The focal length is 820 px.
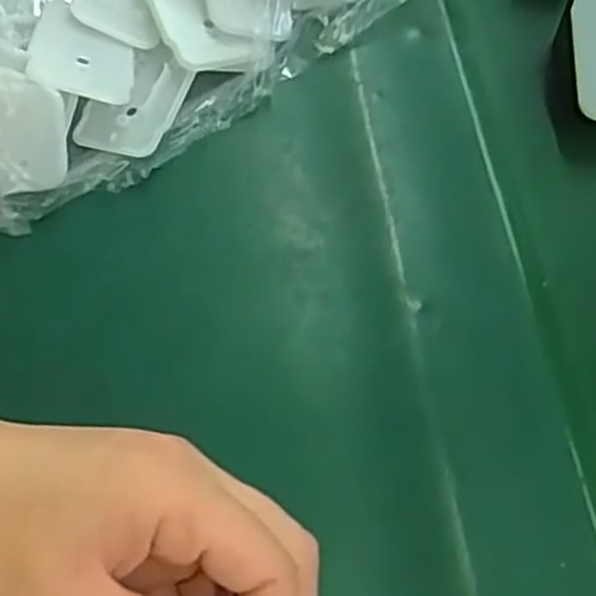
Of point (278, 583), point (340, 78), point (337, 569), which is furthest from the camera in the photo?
point (340, 78)

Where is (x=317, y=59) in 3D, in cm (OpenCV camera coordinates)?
(0.9, -11.1, 38.1)

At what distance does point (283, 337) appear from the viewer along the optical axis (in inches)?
13.31

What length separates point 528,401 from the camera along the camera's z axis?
33.2cm

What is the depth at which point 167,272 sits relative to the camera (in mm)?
344

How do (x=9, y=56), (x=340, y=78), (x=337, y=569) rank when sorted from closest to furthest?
1. (x=337, y=569)
2. (x=9, y=56)
3. (x=340, y=78)

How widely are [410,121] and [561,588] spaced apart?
20.0 centimetres

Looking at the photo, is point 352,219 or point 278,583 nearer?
point 278,583

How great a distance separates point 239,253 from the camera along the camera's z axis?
34.7cm

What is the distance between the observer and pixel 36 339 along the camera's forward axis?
34.0 centimetres

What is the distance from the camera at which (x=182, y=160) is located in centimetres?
34.9

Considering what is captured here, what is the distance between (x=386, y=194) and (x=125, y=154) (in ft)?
0.37

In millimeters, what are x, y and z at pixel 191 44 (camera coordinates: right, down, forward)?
(-47, -112, 360)

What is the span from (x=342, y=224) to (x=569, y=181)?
0.10 m

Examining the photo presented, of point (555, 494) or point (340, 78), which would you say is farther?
point (340, 78)

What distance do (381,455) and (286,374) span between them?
4.9cm

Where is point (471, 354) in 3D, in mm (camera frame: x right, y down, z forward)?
(70, 23, 337)

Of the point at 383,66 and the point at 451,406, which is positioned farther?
the point at 383,66

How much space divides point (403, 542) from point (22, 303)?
0.593 feet

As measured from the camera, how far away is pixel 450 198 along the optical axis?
14.17 inches

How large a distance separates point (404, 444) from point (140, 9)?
0.22m

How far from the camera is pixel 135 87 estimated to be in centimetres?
35.5

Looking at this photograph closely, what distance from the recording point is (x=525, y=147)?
378 mm
